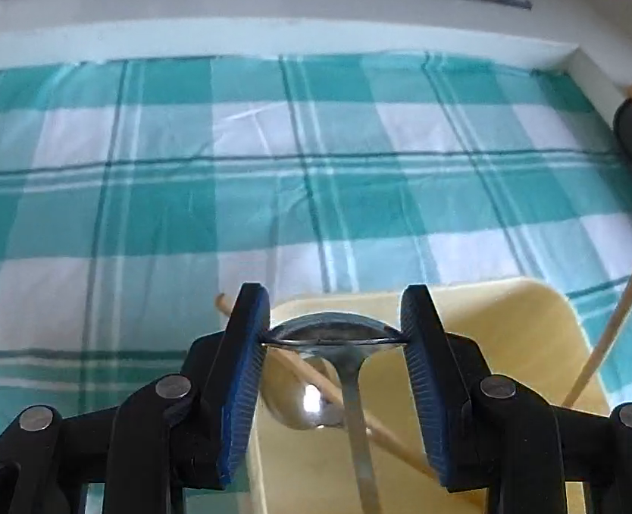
is the spot at (449, 342) closer than 0.051 metres to the camera
(A) Yes
(B) No
(B)
Of the metal spoon at (336, 335) and the checked tablecloth at (94, 224), is the latter farther from the camera?
(A) No
(B) Yes
(B)
distance from camera to the cream bin at (518, 322)?
(A) 0.23 metres
(B) 0.39 metres
(A)
